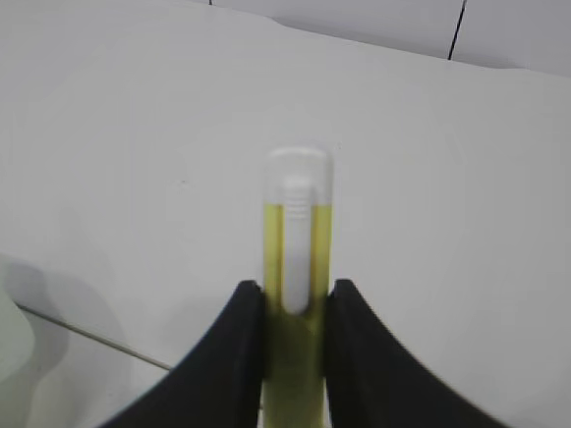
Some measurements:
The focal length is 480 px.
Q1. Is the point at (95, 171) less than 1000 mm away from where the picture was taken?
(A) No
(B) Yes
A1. (B)

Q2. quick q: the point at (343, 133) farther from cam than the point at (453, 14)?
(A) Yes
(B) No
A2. (B)

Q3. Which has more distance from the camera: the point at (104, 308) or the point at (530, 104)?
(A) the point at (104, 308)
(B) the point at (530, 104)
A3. (B)

